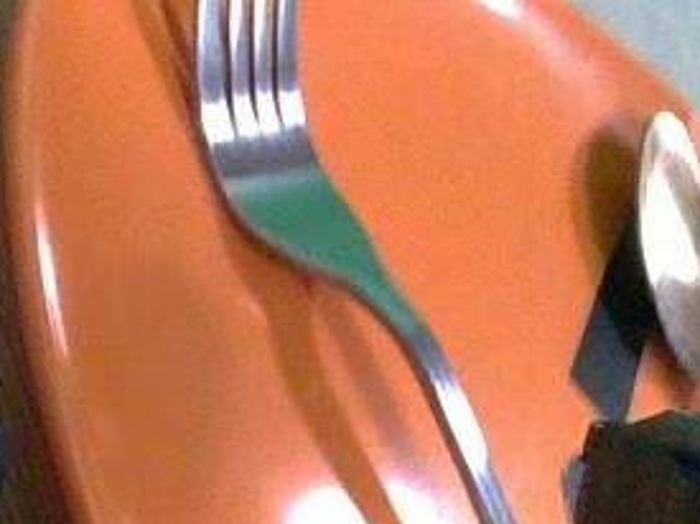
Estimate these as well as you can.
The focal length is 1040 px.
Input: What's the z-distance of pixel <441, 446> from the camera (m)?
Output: Estimated at 0.166 m.
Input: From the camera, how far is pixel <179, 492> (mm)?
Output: I'd say 120 mm.
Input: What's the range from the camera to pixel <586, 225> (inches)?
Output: Roughly 9.5 in.
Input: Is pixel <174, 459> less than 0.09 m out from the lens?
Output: No.
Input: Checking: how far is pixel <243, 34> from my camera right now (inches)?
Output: Maybe 6.8 in.
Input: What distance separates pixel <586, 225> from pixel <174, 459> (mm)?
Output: It comes to 143 mm.
